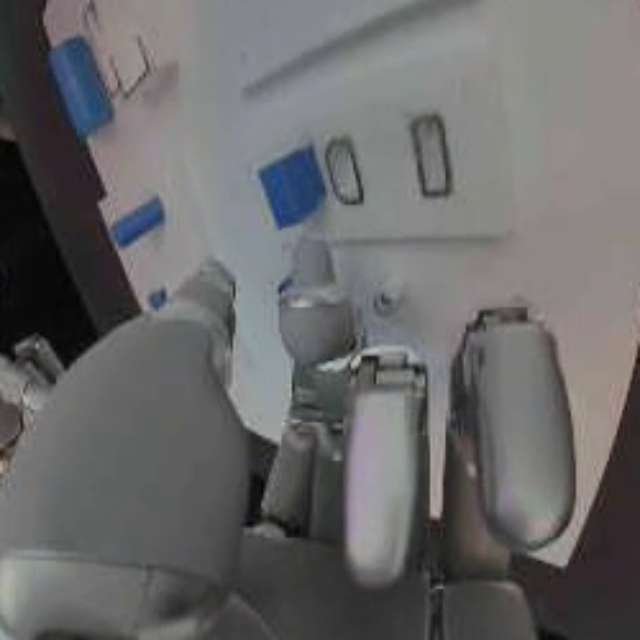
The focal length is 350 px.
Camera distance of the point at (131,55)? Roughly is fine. 0.16 meters
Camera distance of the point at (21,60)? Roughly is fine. 0.27 meters
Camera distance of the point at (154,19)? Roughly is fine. 0.15 meters
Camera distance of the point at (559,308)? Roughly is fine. 0.12 meters
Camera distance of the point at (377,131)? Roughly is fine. 0.12 meters
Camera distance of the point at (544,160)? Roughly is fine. 0.10 meters
